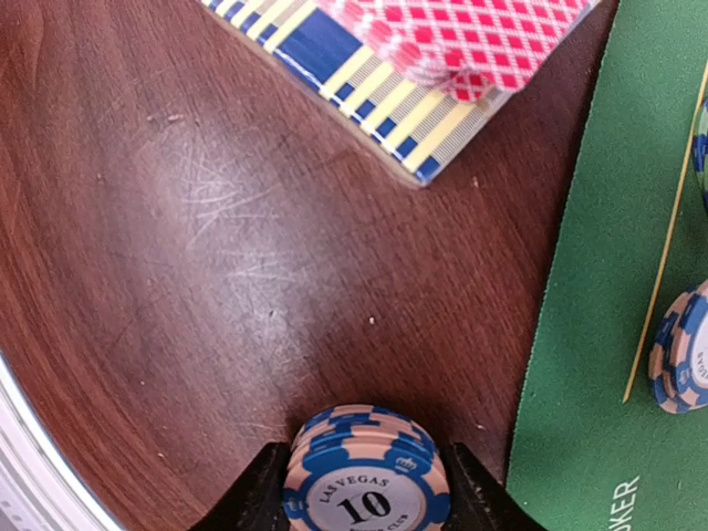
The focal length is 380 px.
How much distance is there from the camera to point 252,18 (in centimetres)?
6.2

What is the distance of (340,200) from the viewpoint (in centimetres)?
8.6

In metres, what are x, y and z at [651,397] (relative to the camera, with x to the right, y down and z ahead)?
(0.091, 0.042, 0.087)

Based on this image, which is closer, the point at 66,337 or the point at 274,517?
the point at 274,517

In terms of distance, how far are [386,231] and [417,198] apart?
1.1cm

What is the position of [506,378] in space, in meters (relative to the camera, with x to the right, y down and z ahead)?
(0.039, 0.031, 0.091)

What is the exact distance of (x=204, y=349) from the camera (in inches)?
3.75

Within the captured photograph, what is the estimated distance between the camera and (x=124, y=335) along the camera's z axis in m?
0.097

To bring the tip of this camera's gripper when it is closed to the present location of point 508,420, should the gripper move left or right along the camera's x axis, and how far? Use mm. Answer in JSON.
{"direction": "right", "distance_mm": 40}

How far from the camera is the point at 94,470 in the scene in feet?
0.360

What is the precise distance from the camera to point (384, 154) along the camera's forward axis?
0.069 m

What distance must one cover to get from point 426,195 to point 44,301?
12.9 cm

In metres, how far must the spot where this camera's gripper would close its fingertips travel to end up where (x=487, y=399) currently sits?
0.037

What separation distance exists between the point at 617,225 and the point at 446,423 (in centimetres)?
7.0

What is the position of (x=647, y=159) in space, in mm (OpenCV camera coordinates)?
(76, -27, 77)

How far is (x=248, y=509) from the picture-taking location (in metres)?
0.062

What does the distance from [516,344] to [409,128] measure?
60 mm

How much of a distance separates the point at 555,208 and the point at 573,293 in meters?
0.022

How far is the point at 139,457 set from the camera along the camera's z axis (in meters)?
0.105

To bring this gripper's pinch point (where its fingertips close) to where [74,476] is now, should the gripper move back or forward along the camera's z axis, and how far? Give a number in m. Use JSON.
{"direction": "forward", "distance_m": 0.020}

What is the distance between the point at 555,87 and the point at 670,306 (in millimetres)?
69

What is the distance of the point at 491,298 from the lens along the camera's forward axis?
8.8cm

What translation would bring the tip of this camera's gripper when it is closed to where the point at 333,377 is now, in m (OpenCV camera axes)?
(-0.008, -0.025, 0.002)
